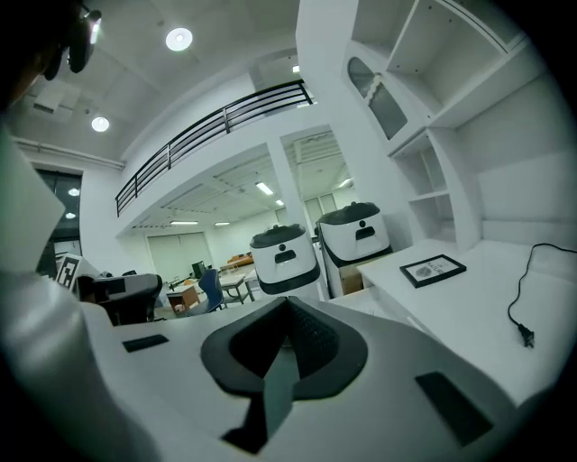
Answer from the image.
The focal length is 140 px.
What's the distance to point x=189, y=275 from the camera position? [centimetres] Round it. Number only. 507
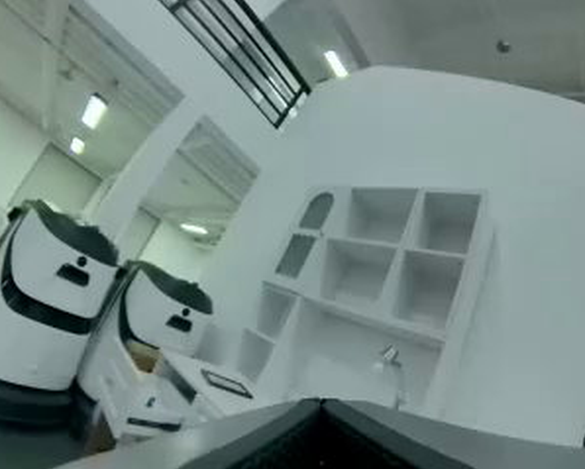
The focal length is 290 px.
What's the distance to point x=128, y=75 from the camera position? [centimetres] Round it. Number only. 276
